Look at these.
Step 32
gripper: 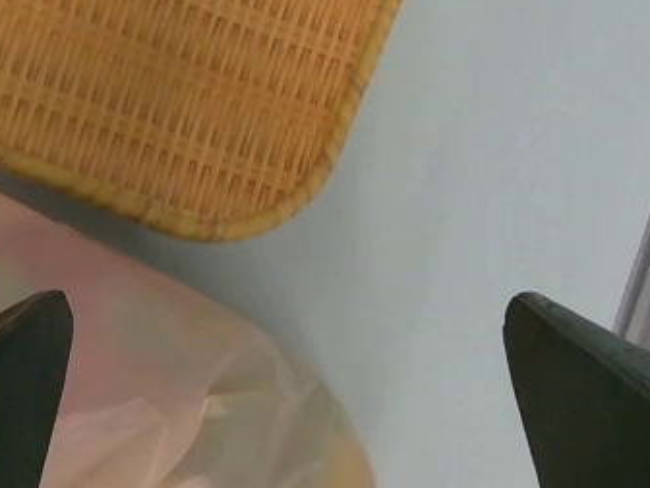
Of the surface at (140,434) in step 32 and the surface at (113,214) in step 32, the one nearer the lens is the surface at (140,434) in step 32.
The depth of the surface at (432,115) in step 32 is 0.382 m.
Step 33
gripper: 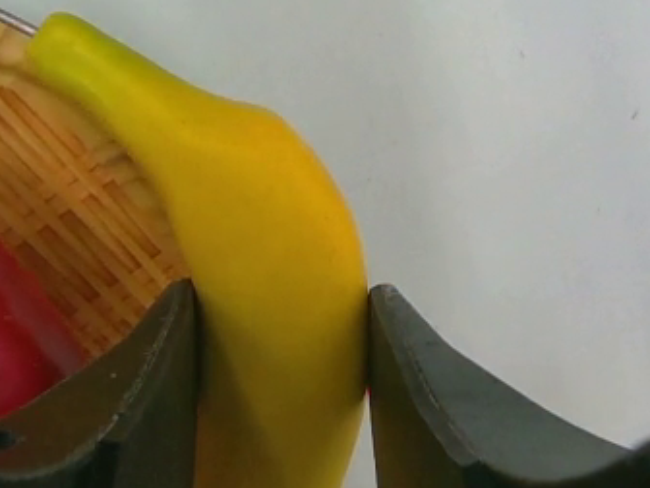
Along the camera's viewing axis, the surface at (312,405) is 0.139 m out.
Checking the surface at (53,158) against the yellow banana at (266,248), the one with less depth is the yellow banana at (266,248).
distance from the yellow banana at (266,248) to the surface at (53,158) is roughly 0.069 m
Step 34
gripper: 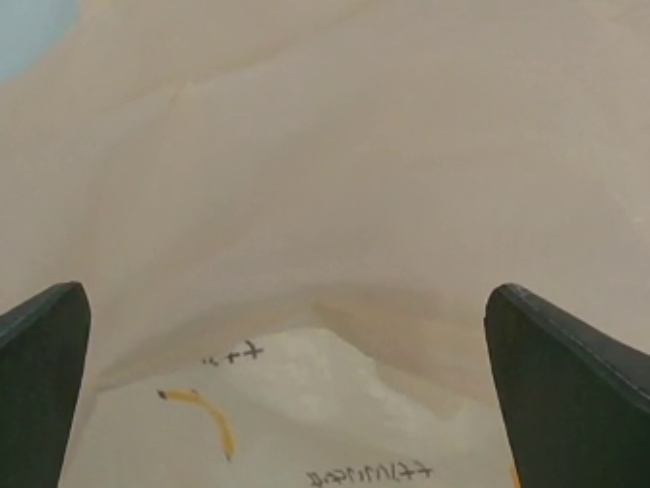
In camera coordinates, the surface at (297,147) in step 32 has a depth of 0.337 m.
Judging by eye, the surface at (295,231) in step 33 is 0.131 m from the camera.
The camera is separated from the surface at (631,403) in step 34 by 0.090 m.
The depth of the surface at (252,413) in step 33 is 0.139 m.
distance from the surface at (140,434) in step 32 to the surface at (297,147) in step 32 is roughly 0.157 m
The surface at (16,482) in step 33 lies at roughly 0.047 m from the camera.
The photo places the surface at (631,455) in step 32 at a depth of 0.097 m.
